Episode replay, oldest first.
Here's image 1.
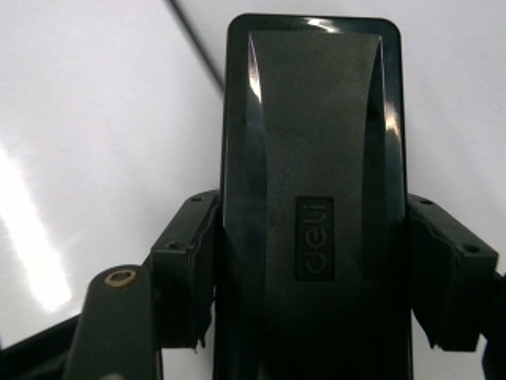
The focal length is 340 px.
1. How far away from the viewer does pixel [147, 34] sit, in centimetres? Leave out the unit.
12.3
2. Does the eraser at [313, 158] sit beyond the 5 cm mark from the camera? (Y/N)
Y.
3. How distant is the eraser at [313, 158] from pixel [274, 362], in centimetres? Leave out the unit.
4.5
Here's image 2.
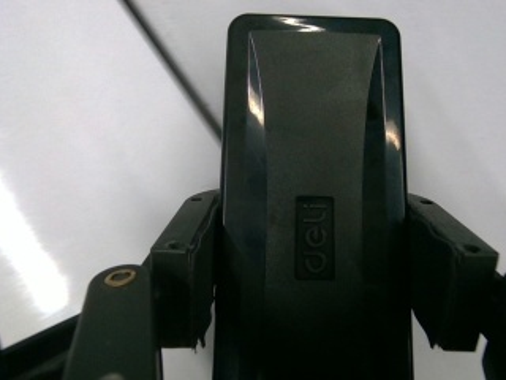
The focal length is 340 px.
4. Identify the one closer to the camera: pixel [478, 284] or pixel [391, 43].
pixel [478, 284]
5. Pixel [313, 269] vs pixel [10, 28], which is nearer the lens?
pixel [313, 269]
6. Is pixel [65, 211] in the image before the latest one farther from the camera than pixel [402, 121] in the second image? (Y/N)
Y.
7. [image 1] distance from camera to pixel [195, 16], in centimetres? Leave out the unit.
13.0
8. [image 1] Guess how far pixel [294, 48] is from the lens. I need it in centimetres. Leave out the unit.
8.1
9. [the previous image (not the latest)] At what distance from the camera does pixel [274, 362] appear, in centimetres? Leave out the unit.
7.3
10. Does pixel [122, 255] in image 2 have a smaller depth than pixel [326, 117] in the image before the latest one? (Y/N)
N.
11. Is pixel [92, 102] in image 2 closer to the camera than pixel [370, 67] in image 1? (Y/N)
N.
